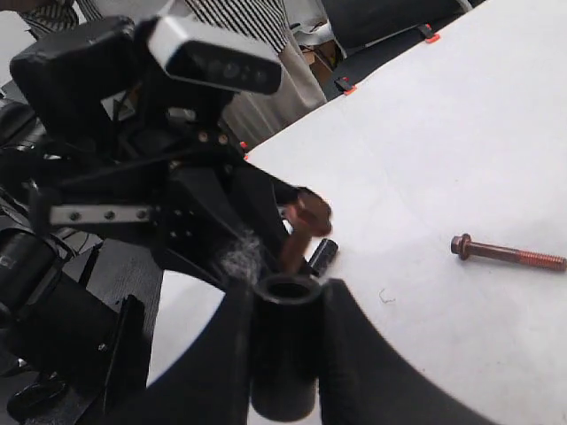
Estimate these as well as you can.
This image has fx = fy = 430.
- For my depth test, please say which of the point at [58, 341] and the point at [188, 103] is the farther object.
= point at [58, 341]
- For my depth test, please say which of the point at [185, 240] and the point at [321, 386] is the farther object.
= point at [185, 240]
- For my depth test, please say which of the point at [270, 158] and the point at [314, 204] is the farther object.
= point at [270, 158]
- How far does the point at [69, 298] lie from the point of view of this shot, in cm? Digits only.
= 47.9
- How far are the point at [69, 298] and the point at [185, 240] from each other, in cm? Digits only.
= 33.5
